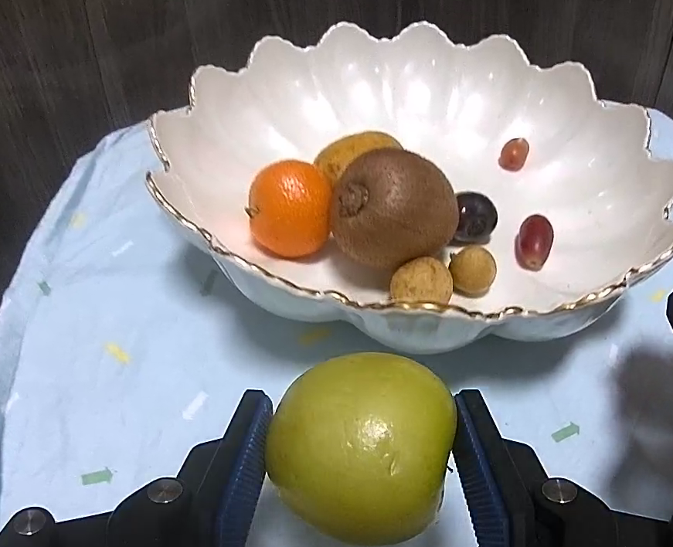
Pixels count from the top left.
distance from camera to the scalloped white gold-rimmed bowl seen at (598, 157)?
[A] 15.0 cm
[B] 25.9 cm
B
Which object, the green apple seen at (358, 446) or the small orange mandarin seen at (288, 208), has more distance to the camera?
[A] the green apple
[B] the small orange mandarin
B
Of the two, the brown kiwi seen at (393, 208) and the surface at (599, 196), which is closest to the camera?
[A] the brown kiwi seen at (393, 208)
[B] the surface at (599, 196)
A
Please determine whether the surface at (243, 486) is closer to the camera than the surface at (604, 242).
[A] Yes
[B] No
A
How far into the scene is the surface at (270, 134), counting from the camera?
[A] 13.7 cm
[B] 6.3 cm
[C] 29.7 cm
C
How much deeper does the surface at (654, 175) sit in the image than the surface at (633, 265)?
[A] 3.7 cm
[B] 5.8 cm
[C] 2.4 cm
A
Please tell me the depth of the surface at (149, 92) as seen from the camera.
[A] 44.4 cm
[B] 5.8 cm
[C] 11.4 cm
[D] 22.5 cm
A
